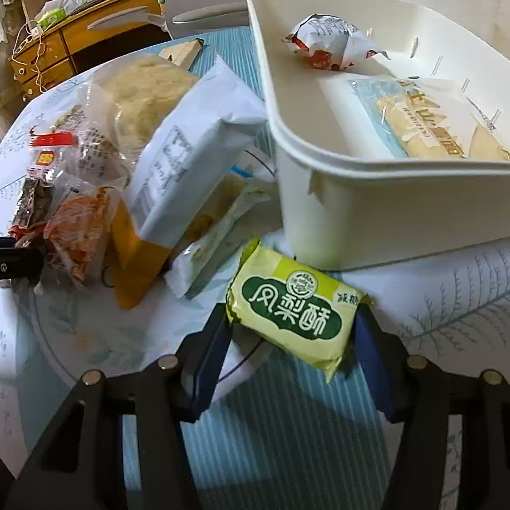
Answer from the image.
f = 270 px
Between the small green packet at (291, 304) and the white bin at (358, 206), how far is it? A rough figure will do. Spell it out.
Two inches
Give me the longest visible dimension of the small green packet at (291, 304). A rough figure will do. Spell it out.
Two inches
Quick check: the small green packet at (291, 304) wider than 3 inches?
No
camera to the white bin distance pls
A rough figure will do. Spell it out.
Three inches
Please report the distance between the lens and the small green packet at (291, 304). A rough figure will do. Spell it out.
Four inches
